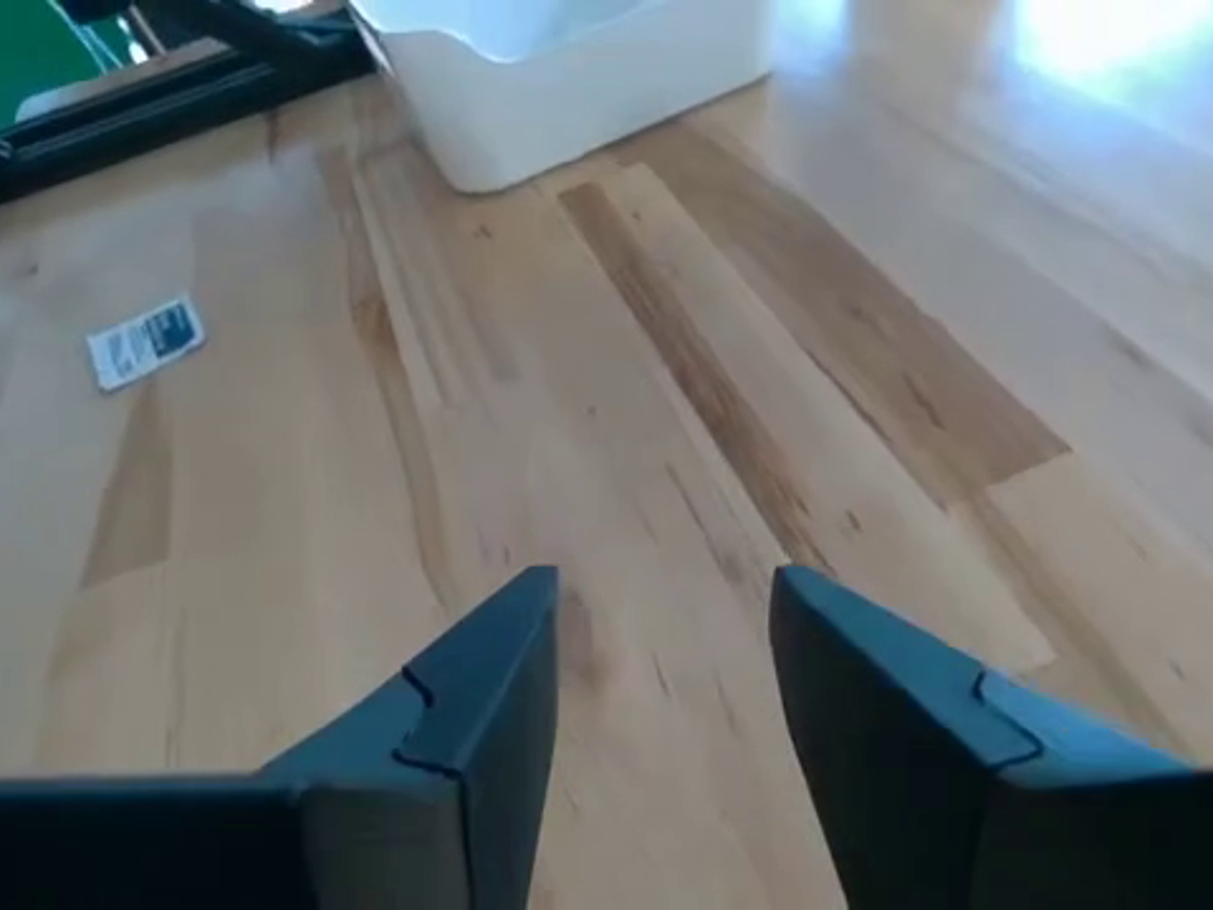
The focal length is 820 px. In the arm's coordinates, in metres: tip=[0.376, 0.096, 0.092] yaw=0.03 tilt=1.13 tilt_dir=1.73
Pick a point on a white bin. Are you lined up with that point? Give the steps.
White bin: pixel (537, 77)
Where the gripper would land if lowered vertically: (769, 851)
Offset right in the picture ~ -0.053 m
Offset up in the picture ~ 0.309 m
Picture right, in the arm's axes = (cos(yaw), sin(yaw)) = (cos(0.03), sin(0.03)) = (1.000, 0.030)
Picture up, in the arm's axes = (-sin(yaw), cos(yaw)) = (-0.030, 1.000)
Move = offset right * picture right + offset up * picture up = -0.053 * (1.000, 0.030) + 0.309 * (-0.030, 1.000) = (-0.062, 0.307) m
Target = tip + move = (0.376, 0.096) + (-0.062, 0.307) = (0.314, 0.403) m
Length of the move = sqrt((-0.062)**2 + 0.307**2) = 0.313 m
Lined up (within 0.02 m)? 0.313 >= 0.02, so no
